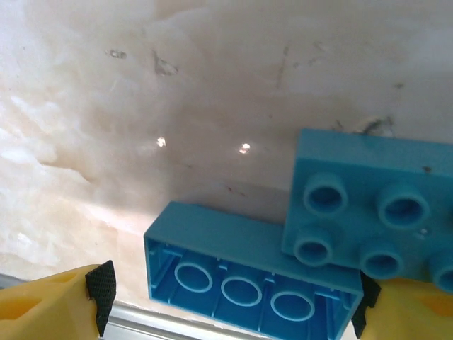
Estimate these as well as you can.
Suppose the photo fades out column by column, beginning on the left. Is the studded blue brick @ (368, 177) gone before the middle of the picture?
No.
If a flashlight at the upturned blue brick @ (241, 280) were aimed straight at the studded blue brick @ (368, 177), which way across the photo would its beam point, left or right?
Right.
